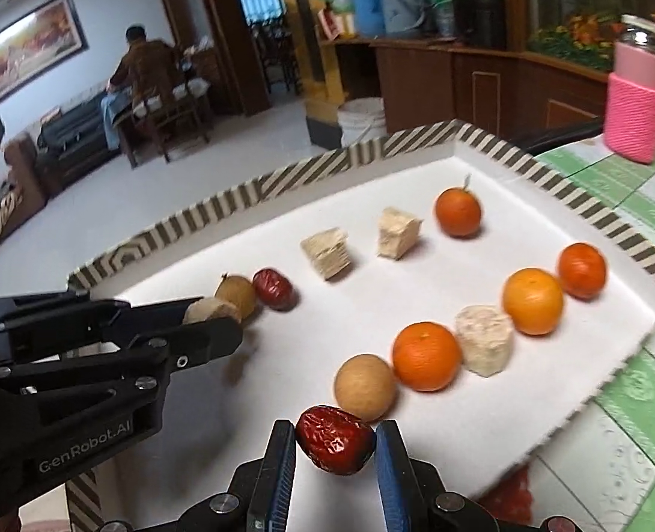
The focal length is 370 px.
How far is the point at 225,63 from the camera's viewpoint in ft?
10.254

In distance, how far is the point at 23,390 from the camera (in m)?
0.084

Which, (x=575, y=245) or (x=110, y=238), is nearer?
(x=575, y=245)

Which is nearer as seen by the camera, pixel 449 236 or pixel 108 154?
pixel 449 236

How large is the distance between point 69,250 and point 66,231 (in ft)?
1.419

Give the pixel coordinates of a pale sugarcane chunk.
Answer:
[211,310]

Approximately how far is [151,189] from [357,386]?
275.9cm

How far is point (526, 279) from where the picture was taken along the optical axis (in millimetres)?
163

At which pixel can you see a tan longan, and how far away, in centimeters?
(365, 387), 13.7 centimeters

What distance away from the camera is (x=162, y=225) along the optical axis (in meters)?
0.226

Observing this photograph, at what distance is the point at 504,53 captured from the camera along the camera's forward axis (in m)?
1.083

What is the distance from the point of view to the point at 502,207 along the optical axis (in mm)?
253

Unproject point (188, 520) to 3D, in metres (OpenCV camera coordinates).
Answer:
(-0.030, 0.053, 0.061)

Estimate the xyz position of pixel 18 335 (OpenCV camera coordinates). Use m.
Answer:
(-0.129, 0.021, 0.113)

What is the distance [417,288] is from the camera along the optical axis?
0.665ft

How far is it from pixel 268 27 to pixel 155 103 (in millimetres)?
1780

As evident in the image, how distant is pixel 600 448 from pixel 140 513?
0.704 feet

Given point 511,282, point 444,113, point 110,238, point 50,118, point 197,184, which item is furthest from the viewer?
point 50,118

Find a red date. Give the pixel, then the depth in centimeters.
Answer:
(274, 289), 19.6 centimeters

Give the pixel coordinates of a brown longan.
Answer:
(238, 294)

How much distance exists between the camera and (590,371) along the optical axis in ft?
0.486
